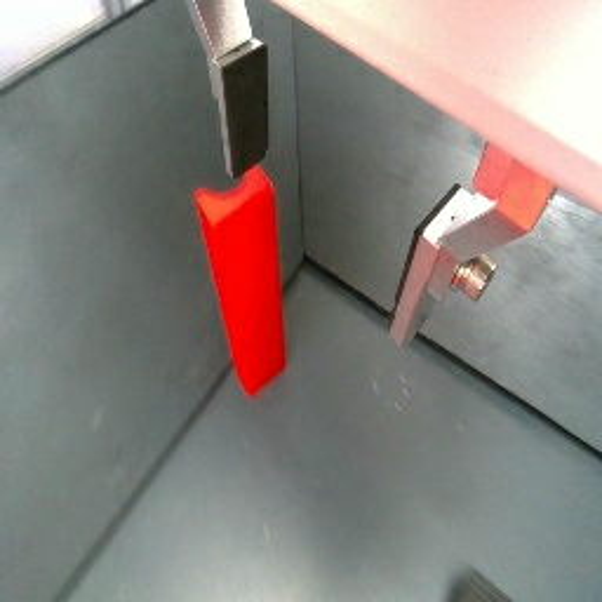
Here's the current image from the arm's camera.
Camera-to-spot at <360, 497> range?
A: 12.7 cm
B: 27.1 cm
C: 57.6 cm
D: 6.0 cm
B

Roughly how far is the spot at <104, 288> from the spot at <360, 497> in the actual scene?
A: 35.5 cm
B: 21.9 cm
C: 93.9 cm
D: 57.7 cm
B

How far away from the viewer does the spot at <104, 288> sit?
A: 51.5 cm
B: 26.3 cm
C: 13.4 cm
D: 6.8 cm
B

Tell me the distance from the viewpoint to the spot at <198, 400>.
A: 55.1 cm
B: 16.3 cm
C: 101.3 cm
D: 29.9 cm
D

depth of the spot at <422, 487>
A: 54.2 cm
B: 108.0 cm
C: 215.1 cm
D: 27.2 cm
D

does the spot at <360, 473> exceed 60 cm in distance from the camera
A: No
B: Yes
A

